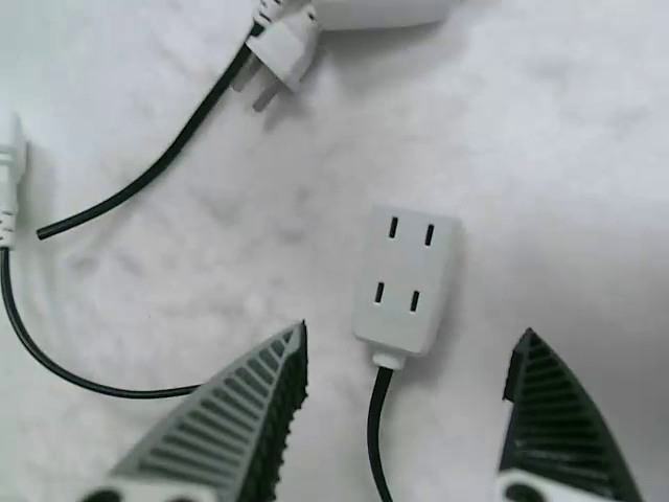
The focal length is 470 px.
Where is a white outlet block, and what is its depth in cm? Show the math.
Pixel: (406, 278)
Opposite edges: (390, 349), (418, 213)
Apparent span = sqrt((418 - 390)^2 + (349 - 213)^2) = 139 px
Physical span ≈ 4.8 cm
Depth = focal length * physical span / apparent span = 470 * 4.8 / 139 = 16.2 cm
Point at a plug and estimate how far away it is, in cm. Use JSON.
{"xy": [282, 51], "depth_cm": 17.7}
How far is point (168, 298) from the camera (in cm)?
20.2
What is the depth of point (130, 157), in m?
0.209
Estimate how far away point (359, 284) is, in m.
0.166
